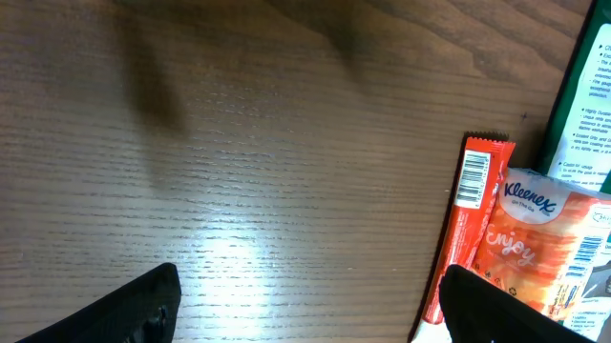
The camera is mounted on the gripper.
Q: gripper has to go left to reach the orange-red bar at [473, 219]? Return a boolean.
A: false
Q: What tool-frame translation puts the tip on the long green package at [587, 106] (cm)? Round it. Count right and up and forward as positive.
A: [+17, +3, +11]
Q: Determine if the end effector, advanced 8.9 cm along its pointing direction, would still be short of the orange Kleenex pack at [535, 239]. Return a boolean.
A: false
Q: The gripper needs to line up with the orange Kleenex pack at [535, 239]; what side-to-side move does that take (cm)? Round it. Positive means right.
A: +13
